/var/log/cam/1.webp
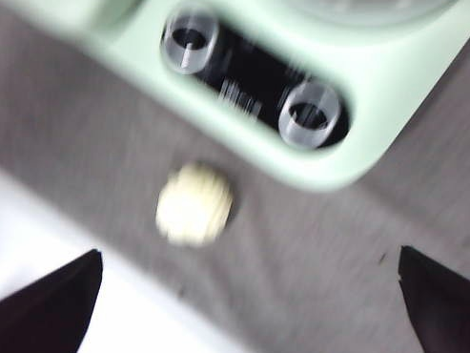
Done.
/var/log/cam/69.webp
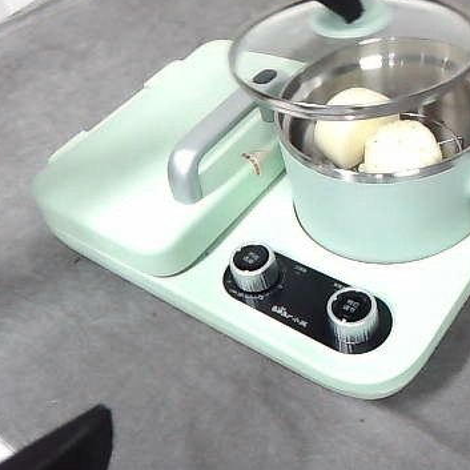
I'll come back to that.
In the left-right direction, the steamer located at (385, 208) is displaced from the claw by 5.3 centimetres to the right.
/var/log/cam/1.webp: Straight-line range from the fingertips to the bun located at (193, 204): 19.6 centimetres.
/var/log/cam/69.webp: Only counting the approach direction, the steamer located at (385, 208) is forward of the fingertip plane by 27.2 centimetres.
